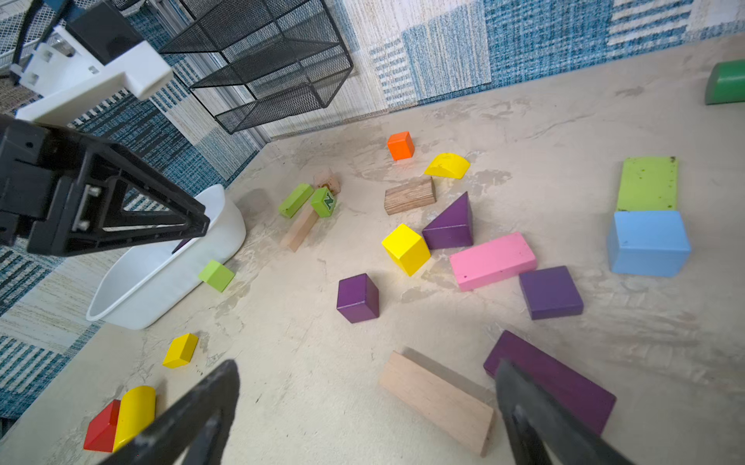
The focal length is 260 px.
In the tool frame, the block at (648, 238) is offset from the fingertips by 7 inches right, 0 inches up and 3 inches forward.
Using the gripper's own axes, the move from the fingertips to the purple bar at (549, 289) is 5 inches right, 1 inch down and 3 inches forward.
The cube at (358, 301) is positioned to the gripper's left.
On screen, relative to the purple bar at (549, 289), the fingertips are lower.
